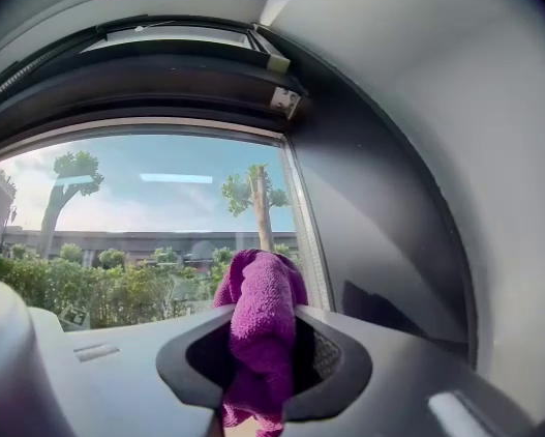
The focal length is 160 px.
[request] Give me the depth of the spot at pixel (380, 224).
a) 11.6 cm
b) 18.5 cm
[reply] a) 11.6 cm
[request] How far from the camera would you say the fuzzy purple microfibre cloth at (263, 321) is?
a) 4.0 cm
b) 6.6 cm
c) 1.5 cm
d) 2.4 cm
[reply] b) 6.6 cm
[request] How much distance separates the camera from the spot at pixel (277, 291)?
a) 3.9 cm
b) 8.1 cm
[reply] b) 8.1 cm
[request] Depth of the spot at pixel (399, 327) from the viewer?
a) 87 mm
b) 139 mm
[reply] a) 87 mm
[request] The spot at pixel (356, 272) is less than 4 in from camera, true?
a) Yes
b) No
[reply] b) No
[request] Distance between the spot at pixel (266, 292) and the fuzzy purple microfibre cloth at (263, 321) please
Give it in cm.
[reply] 1.6 cm
